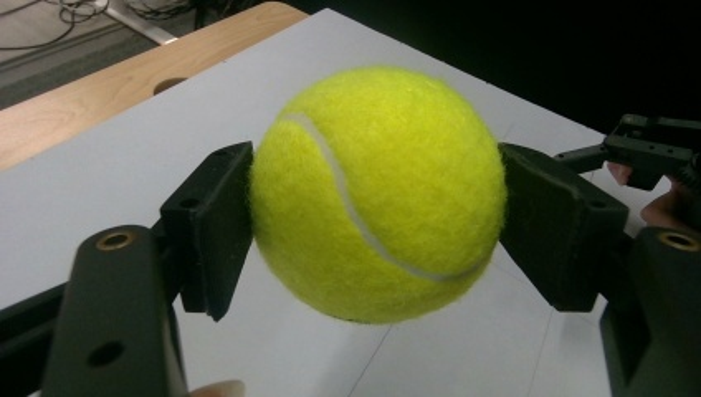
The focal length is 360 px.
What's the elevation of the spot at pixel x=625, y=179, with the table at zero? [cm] It's 6 cm up.
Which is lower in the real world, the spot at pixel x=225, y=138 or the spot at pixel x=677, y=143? The spot at pixel x=225, y=138 is lower.
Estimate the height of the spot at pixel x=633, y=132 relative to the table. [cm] It's 8 cm up.
